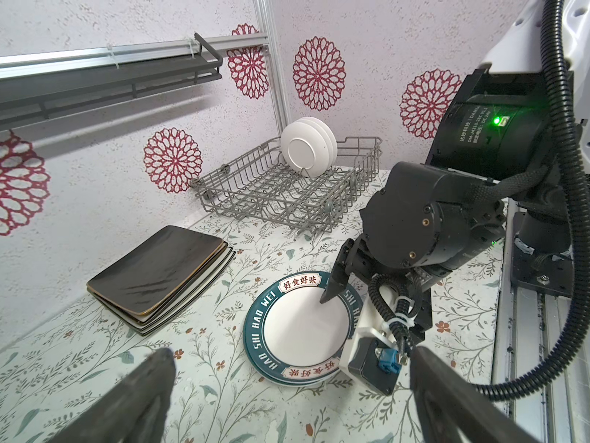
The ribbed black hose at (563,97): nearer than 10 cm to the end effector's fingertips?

no

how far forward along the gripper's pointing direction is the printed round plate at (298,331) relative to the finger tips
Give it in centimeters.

20.0 cm.

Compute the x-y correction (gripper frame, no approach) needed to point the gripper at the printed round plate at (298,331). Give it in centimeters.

Right: 0.8 cm / down: 21.9 cm.

